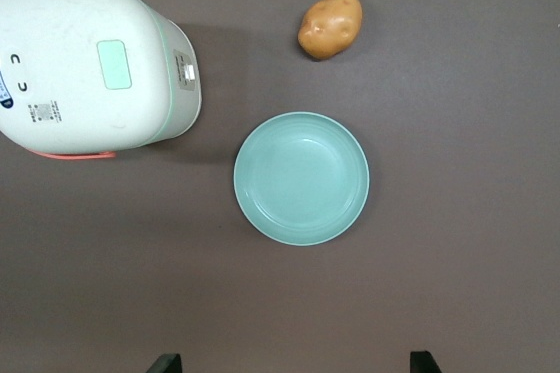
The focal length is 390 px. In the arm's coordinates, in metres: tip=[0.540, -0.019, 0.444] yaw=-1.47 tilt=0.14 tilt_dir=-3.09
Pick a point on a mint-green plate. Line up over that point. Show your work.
Mint-green plate: pixel (301, 174)
Spot straight below the gripper: (320, 174)
Offset right in the picture ~ -0.028 m
Offset up in the picture ~ 0.001 m
Picture right, in the arm's axes = (cos(yaw), sin(yaw)) = (cos(-1.47), sin(-1.47)) = (0.101, -0.995)
Picture up, in the arm's axes = (-sin(yaw), cos(yaw)) = (0.995, 0.101)
Move = offset right * picture right + offset up * picture up = -0.028 * (0.101, -0.995) + 0.001 * (0.995, 0.101) = (-0.002, 0.028) m
Goal = tip + move = (0.540, -0.019) + (-0.002, 0.028) = (0.538, 0.009) m
Distance to move = sqrt((-0.002)**2 + 0.028**2) = 0.028 m
Already lined up (within 0.02 m)? 0.028 >= 0.02, so no
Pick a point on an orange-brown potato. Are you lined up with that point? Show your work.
Orange-brown potato: pixel (332, 22)
Spot straight below the gripper: (320, 174)
Offset right in the picture ~ 0.021 m
Offset up in the picture ~ 0.200 m
Picture right, in the arm's axes = (cos(yaw), sin(yaw)) = (cos(-1.47), sin(-1.47)) = (0.101, -0.995)
Picture up, in the arm's axes = (-sin(yaw), cos(yaw)) = (0.995, 0.101)
Move = offset right * picture right + offset up * picture up = 0.021 * (0.101, -0.995) + 0.200 * (0.995, 0.101) = (0.201, -0.001) m
Goal = tip + move = (0.540, -0.019) + (0.201, -0.001) = (0.741, -0.020) m
Distance to move = sqrt(0.201**2 + (-0.001)**2) = 0.201 m
Lined up (within 0.02 m)? 0.201 >= 0.02, so no
